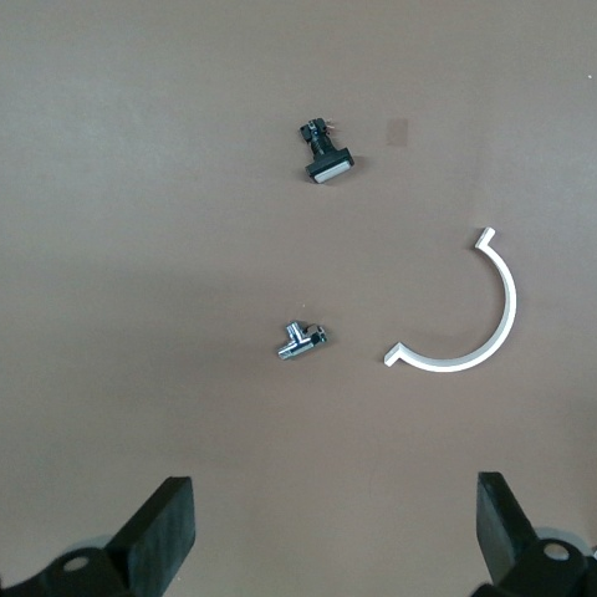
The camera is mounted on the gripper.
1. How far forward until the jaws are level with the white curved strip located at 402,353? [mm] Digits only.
394
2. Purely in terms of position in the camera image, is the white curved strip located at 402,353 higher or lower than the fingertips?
higher
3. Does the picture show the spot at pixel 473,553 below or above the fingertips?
below
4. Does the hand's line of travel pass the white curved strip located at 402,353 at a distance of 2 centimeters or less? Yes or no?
no
